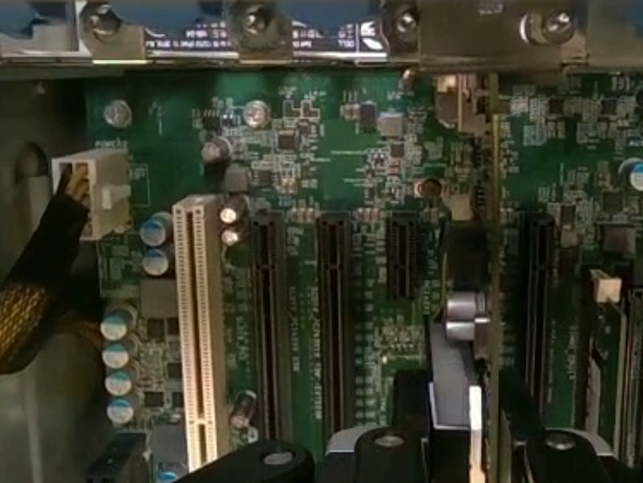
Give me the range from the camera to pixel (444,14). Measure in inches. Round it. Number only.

3

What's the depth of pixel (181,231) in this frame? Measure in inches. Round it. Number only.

8

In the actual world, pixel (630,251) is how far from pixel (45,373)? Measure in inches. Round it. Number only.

7

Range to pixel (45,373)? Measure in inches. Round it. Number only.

8

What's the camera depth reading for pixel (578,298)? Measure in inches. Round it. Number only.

8

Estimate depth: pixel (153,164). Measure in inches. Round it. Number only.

8

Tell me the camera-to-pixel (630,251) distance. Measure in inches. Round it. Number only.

8

